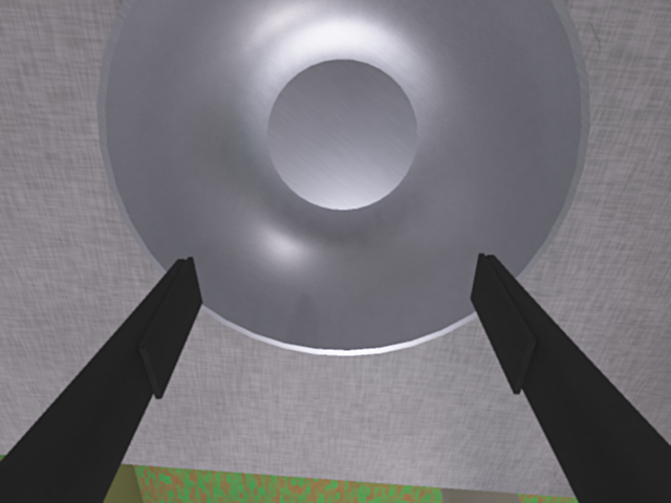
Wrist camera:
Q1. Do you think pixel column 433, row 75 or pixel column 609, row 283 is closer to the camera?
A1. pixel column 433, row 75

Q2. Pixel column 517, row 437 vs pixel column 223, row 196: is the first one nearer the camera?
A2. no

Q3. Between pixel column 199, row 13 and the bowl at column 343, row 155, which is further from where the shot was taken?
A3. the bowl at column 343, row 155

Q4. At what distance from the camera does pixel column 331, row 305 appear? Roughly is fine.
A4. 23 cm

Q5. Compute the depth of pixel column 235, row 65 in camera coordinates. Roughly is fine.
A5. 19 cm

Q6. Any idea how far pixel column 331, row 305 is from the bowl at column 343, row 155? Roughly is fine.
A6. 8 cm

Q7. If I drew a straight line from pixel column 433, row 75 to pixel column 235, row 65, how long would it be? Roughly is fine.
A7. 9 cm

